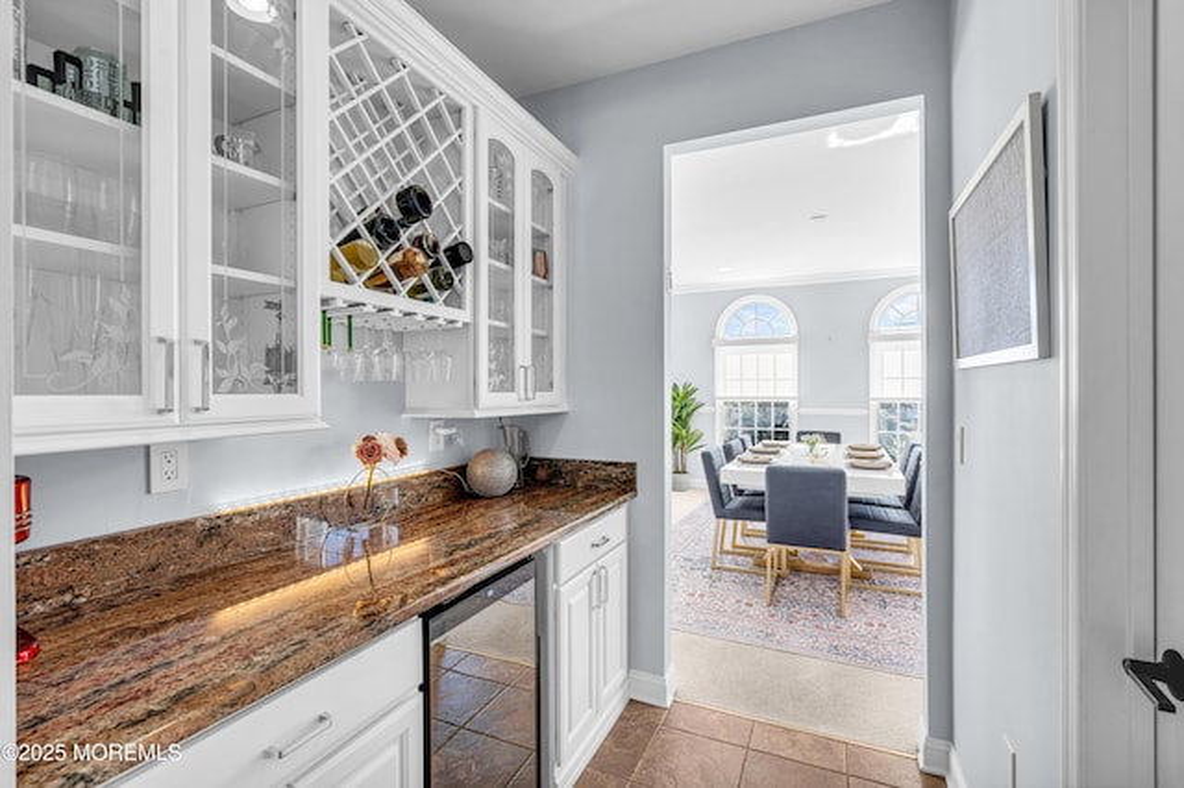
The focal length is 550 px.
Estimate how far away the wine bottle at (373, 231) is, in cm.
152.4
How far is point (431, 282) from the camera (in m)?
1.732
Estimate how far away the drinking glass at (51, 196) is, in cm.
90.4
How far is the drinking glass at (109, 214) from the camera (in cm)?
97.3
